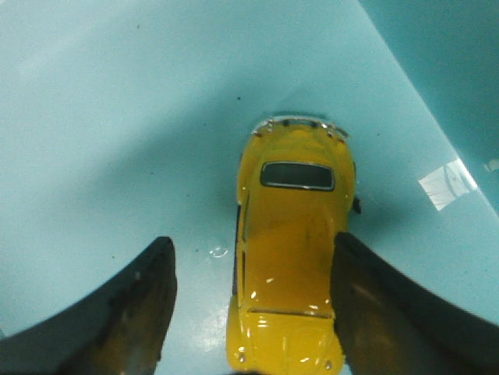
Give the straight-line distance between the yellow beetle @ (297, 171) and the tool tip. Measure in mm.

My estimate: 42 millimeters.

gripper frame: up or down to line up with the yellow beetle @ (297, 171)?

It's up.

